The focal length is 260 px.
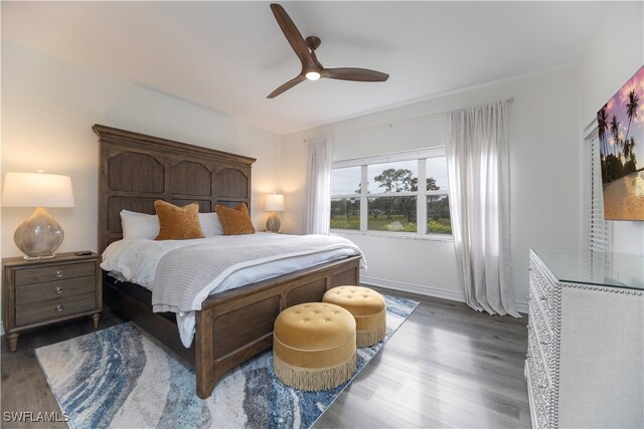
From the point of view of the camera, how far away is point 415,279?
3.63 metres

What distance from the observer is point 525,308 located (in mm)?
2865

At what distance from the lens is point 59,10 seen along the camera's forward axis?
6.52 ft

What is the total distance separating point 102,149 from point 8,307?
1653 mm

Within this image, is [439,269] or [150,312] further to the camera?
[439,269]

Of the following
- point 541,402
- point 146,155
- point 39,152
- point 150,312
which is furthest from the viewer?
point 146,155

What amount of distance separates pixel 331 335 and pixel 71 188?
2823 mm

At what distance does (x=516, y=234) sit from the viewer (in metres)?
2.93

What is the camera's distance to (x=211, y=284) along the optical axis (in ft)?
5.22

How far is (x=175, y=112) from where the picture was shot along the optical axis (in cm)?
354

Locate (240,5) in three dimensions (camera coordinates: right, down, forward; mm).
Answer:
(-596, -1541, 1924)

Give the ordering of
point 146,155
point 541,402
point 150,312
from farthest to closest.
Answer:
point 146,155 → point 150,312 → point 541,402

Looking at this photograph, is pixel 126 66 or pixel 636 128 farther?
pixel 126 66

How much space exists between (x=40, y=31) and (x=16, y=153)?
1.10 meters

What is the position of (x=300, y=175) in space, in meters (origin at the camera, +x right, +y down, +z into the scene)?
(-0.40, -0.72, 4.78)

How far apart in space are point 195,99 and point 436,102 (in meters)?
3.22

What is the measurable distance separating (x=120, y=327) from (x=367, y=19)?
350 cm

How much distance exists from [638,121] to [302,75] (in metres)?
2.11

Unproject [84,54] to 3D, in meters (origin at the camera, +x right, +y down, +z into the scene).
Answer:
(-2.33, -1.57, 2.56)

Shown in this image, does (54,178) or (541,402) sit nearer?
(541,402)

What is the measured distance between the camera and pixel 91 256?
7.99 feet

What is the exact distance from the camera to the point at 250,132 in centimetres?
453

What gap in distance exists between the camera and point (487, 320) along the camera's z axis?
107 inches
